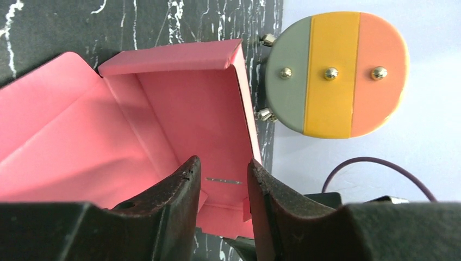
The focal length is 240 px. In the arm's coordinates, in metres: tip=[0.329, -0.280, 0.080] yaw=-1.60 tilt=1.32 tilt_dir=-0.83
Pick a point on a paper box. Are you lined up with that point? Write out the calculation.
Paper box: pixel (100, 134)
Going straight down, the gripper lands at: (141, 153)
Error right in the image ≈ -0.034 m
Error up in the image ≈ 0.018 m
Image right, in the arm's axes = (cos(yaw), sin(yaw)) = (cos(-1.60), sin(-1.60)) = (-0.029, -1.000)
Image up, in the arm's axes = (-sin(yaw), cos(yaw)) = (1.000, -0.029)
Move = error right × image right + error up × image up = -0.034 × (-0.029, -1.000) + 0.018 × (1.000, -0.029) = (0.019, 0.033) m
Target = tip + move = (0.329, -0.280) + (0.019, 0.033) = (0.348, -0.247) m
Length of the move = √(0.019² + 0.033²) = 0.038 m
Lined up (within 0.02 m)? 0.038 ≥ 0.02, so no
